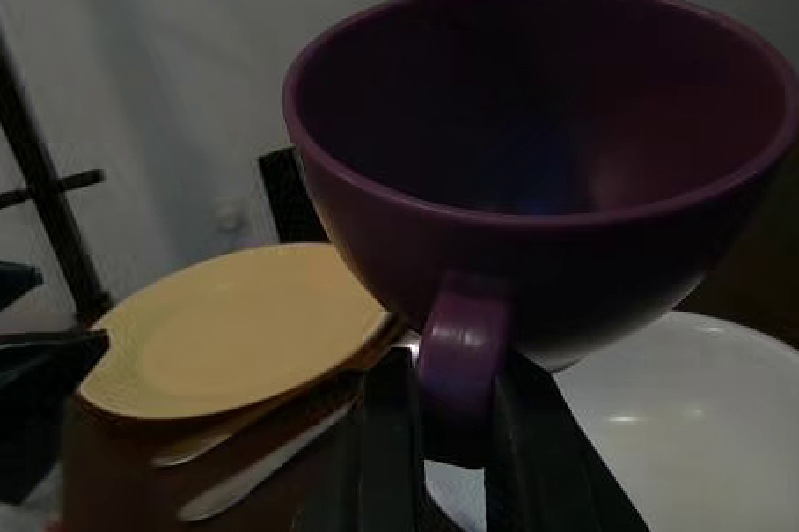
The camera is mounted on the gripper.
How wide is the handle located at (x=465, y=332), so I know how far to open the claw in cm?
It's about 1.1 cm across.

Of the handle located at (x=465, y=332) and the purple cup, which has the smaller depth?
I'd say the handle.

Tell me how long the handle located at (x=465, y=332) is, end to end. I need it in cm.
My estimate is 2.1 cm.

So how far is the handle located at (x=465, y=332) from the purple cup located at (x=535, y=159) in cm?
It comes to 8.7 cm.

